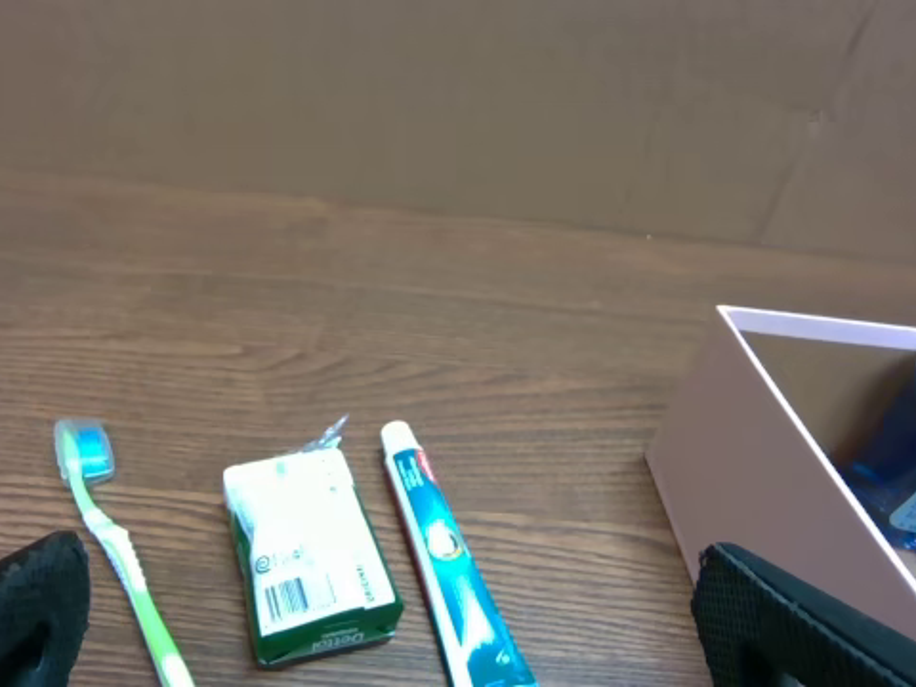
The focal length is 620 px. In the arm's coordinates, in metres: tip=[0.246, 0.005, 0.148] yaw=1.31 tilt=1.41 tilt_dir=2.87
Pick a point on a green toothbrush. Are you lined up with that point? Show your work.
Green toothbrush: pixel (83, 447)
Where the gripper would land, going straight down: below the picture
Gap right in the picture: about -0.136 m
Gap up in the picture: about 0.157 m
Picture right, in the arm's axes = (cos(yaw), sin(yaw)) = (cos(1.31), sin(1.31)) = (0.258, 0.966)
Picture up, in the arm's axes = (-sin(yaw), cos(yaw)) = (-0.966, 0.258)
Move = gap right * picture right + gap up * picture up = -0.136 * (0.258, 0.966) + 0.157 * (-0.966, 0.258) = (-0.187, -0.091) m
Goal = tip + move = (0.246, 0.005) + (-0.187, -0.091) = (0.059, -0.086) m
Distance to move = sqrt((-0.187)^2 + (-0.091)^2) = 0.208 m
Lined up (within 0.02 m)? 0.208 >= 0.02, so no
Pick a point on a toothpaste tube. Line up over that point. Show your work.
Toothpaste tube: pixel (491, 659)
Where the gripper would land, going straight down: below the picture
Gap right in the picture: about 0.054 m
Gap up in the picture: about 0.065 m
Picture right, in the arm's axes = (cos(yaw), sin(yaw)) = (cos(1.31), sin(1.31)) = (0.258, 0.966)
Picture up, in the arm's axes = (-sin(yaw), cos(yaw)) = (-0.966, 0.258)
Move = gap right * picture right + gap up * picture up = 0.054 * (0.258, 0.966) + 0.065 * (-0.966, 0.258) = (-0.049, 0.069) m
Goal = tip + move = (0.246, 0.005) + (-0.049, 0.069) = (0.197, 0.074) m
Distance to move = sqrt((-0.049)^2 + 0.069^2) = 0.085 m
Lined up before moving (within 0.02 m)? 0.085 >= 0.02, so no
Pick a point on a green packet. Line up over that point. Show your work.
Green packet: pixel (325, 603)
Where the gripper would land, going straight down: below the picture
Gap right in the picture: about -0.010 m
Gap up in the picture: about 0.074 m
Picture right, in the arm's axes = (cos(yaw), sin(yaw)) = (cos(1.31), sin(1.31)) = (0.258, 0.966)
Picture up, in the arm's axes = (-sin(yaw), cos(yaw)) = (-0.966, 0.258)
Move = gap right * picture right + gap up * picture up = -0.010 * (0.258, 0.966) + 0.074 * (-0.966, 0.258) = (-0.074, 0.009) m
Goal = tip + move = (0.246, 0.005) + (-0.074, 0.009) = (0.172, 0.014) m
Distance to move = sqrt((-0.074)^2 + 0.009^2) = 0.075 m
Lined up before moving (within 0.02 m)? 0.075 >= 0.02, so no
